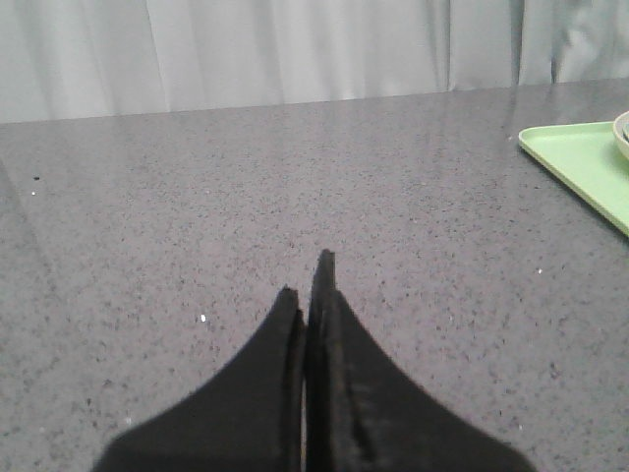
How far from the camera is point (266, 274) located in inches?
13.54

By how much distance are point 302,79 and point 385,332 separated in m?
0.539

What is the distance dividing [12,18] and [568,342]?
2.593ft

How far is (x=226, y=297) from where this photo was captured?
0.324 metres

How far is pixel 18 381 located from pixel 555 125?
0.586 metres

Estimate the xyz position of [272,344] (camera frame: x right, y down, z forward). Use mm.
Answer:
(-8, 23, 86)

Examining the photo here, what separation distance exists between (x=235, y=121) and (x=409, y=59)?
0.279 m

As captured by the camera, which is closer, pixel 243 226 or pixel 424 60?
pixel 243 226

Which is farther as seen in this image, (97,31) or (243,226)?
(97,31)

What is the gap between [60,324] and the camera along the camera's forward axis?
0.311 meters

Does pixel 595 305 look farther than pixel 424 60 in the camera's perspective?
No

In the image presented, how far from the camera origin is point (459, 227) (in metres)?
0.383

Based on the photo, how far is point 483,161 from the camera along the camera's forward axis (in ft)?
1.627

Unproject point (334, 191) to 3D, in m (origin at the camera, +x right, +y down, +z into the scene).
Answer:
(0.018, -0.022, 0.459)

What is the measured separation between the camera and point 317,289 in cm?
11.5

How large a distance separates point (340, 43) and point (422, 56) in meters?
0.125

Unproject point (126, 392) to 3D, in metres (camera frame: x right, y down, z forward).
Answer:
(-0.100, 0.094, 0.257)

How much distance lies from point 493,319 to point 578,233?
129 millimetres

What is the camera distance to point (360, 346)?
0.085m

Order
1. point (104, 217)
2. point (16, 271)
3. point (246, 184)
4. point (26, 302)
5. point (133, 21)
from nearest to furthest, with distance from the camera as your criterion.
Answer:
point (26, 302)
point (16, 271)
point (104, 217)
point (246, 184)
point (133, 21)

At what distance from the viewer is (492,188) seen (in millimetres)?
442

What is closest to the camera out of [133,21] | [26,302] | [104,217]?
[26,302]

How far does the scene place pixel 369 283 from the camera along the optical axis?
12.84 inches
